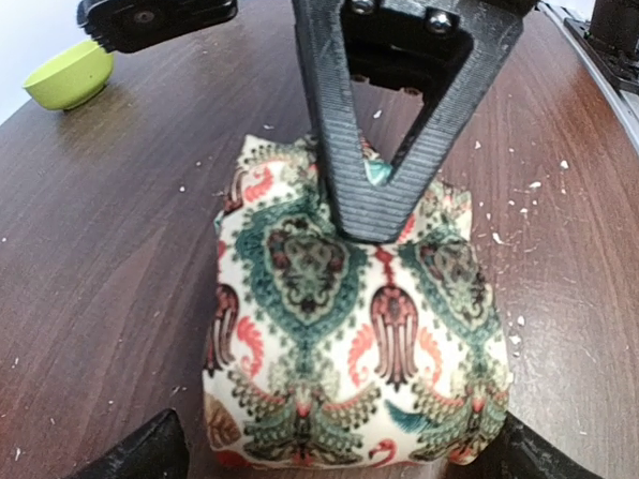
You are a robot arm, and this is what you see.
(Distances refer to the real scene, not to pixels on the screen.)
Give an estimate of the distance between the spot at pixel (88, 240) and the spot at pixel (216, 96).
About 5.8 inches.
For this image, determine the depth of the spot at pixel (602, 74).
About 9.6 inches.
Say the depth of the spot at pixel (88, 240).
About 6.9 inches.
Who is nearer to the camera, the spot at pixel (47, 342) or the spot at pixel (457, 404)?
The spot at pixel (457, 404).
